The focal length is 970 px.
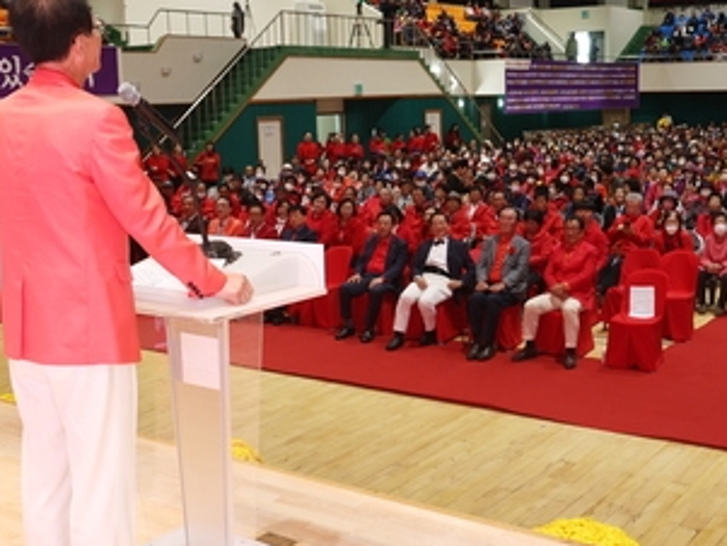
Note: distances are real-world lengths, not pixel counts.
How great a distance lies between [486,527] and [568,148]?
700 inches

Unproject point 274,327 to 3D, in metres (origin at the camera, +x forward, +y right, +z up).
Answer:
(8.96, -0.81, -0.50)

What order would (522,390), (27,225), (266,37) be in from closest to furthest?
(27,225)
(522,390)
(266,37)

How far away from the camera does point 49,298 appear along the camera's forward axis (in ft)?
7.86

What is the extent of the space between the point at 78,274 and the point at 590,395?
480cm

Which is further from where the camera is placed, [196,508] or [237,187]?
[237,187]

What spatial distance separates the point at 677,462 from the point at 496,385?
1.71 m

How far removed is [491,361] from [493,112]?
758 inches

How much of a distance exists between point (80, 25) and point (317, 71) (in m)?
16.6

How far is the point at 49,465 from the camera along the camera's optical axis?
2515mm

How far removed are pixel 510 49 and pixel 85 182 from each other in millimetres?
25417

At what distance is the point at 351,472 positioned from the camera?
208 inches

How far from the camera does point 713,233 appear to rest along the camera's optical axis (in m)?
9.06

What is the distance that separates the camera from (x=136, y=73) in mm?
15974

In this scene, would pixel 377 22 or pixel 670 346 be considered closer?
pixel 670 346

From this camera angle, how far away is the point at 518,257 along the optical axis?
301 inches

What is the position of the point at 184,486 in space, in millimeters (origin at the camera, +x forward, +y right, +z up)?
(3017, -548, -658)

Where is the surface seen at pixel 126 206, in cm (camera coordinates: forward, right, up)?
(235, -56, 16)

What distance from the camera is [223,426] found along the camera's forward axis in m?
2.78

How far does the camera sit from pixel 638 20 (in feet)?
103

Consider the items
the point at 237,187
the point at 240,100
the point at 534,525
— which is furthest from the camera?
the point at 240,100

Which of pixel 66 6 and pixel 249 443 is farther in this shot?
pixel 249 443

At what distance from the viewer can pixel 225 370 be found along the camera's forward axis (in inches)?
107
